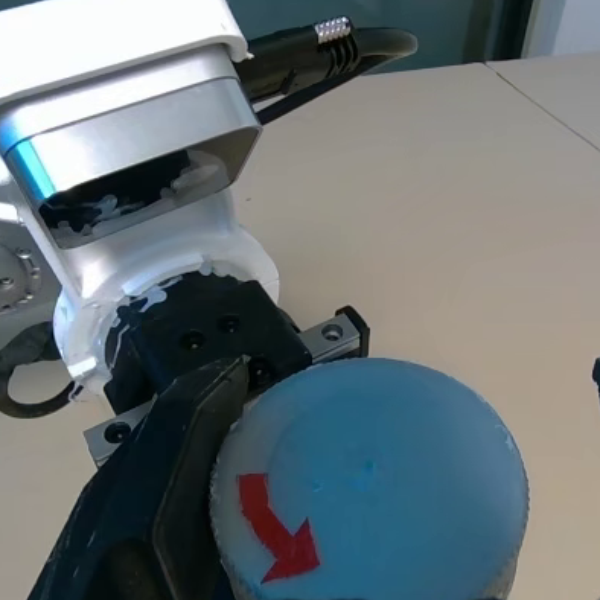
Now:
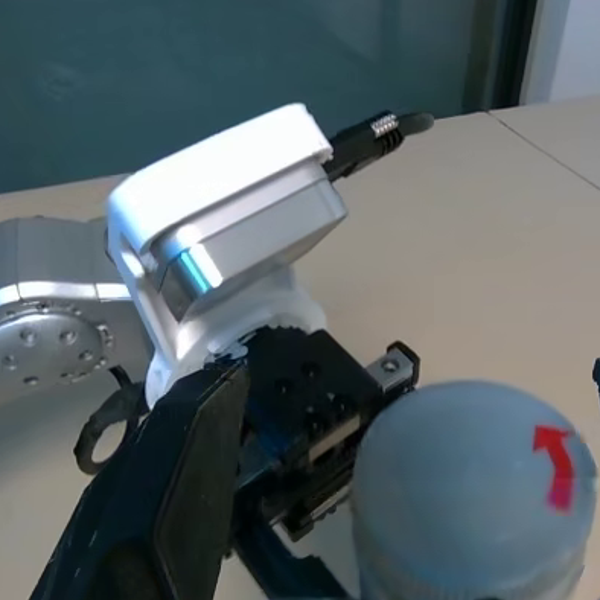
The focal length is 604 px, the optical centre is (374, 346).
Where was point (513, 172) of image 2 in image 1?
[507, 128]
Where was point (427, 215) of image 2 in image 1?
[414, 167]
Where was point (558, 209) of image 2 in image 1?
[549, 167]
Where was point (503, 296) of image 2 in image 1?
[486, 253]
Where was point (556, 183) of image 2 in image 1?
[550, 141]
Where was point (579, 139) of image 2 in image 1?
[577, 97]
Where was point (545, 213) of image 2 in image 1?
[536, 171]
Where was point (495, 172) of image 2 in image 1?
[488, 127]
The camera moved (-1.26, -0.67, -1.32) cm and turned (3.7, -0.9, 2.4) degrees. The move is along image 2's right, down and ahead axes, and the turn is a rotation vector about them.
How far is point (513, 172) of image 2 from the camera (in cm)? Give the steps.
Same point in image 1: (507, 128)
Lens distortion: small
Without the rotation = (507, 128) rotated by (-3.7, 0.9, -2.4) degrees = (506, 165)
Shift in x = 506 - 513 = -7 px, too small to triangulate
Depth by eye: about 72.4 cm
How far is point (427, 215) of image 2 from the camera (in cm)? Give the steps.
Same point in image 1: (414, 167)
Lens distortion: small
Without the rotation = (414, 167) rotated by (-3.7, 0.9, -2.4) degrees = (416, 207)
Shift in x = 416 - 427 = -11 px
Pixels from centre = 416 - 374 = 42 px
Depth = (focal length * move right - pixels from centre * move ahead) / shift = (604 * (-1.26) - 42 * (-1.32)) / (-11) = (-761.04 - (-55.44)) / (-11) = -705.6 / (-11) = 64.1 cm
